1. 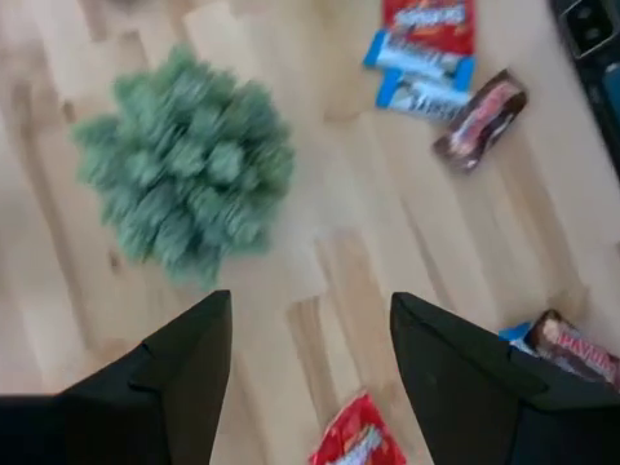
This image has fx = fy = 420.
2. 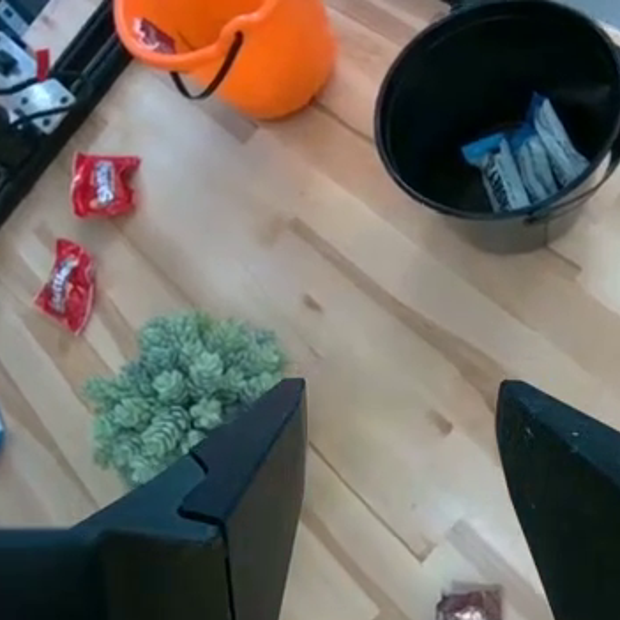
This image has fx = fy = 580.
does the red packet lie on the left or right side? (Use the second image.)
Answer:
left
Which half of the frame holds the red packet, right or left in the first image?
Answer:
right
